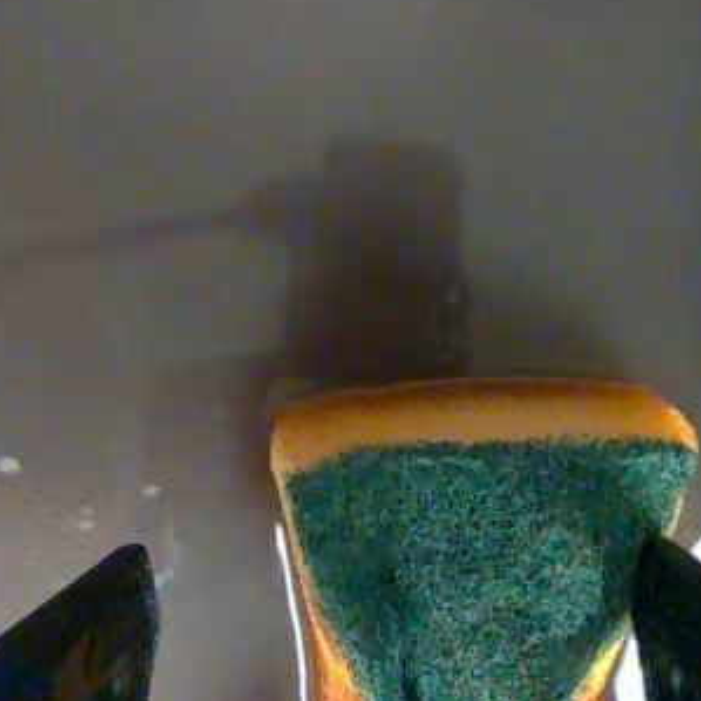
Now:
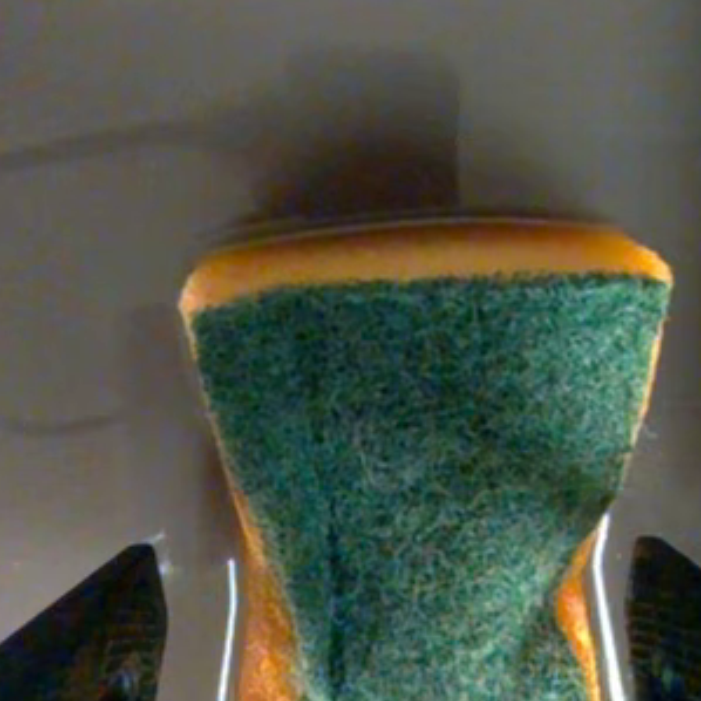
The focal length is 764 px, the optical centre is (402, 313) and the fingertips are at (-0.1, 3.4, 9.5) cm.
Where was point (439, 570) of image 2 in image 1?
out of view
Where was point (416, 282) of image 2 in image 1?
[478, 446]
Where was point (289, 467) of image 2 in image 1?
[370, 606]
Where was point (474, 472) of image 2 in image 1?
[529, 616]
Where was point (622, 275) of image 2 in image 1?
[657, 443]
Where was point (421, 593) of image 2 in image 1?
out of view
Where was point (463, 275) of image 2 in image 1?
[520, 441]
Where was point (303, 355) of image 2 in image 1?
[380, 508]
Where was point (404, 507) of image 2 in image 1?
[465, 643]
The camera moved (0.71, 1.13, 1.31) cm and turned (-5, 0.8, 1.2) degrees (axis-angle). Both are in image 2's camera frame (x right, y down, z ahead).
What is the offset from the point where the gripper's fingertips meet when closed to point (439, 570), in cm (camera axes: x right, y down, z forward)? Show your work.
Same point in image 1: out of view, so can't triangulate
Estimated depth: about 9.0 cm
Right of the camera = (x - centre x) * depth / focal length = (439 - 402) * 9.0 / 764 = 0.4 cm
Down from the camera = (y - centre y) * depth / focal length = (570 - 313) * 9.0 / 764 = 3.0 cm
From the fingertips = (right, down, depth) - fingertips = (0.4, 3.0, 9.0) - (-0.1, 3.4, 9.5) = (0.5, -0.4, -0.5) cm
Between the fingers? yes
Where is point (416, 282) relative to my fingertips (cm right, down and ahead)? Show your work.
Same point in image 1: (478, 446)
Lens distortion: small
With the camera's turn undone = (478, 446) rotated by (5, -0.8, -1.2) degrees = (468, 377)
Parallax in y = 377 - 282 = 95 px
Pixels from centre = 377 - 313 = 64 px
Depth = (focal length * move down - pixels from centre * move ahead) / parallax = (764 * 1.13 - 64 * 1.31) / 95 = (863.32 - 83.84) / 95 = 779.48 / 95 = 8.2 cm
Right of the camera = (x - centre x) * depth / focal length = (416 - 402) * 8.2 / 764 = 0.2 cm
Down from the camera = (y - centre y) * depth / focal length = (282 - 313) * 8.2 / 764 = -0.3 cm
From the fingertips = (right, down, depth) - fingertips = (0.2, -0.3, 8.2) - (-0.1, 3.4, 9.5) = (0.3, -3.7, -1.3) cm
Between the fingers? no
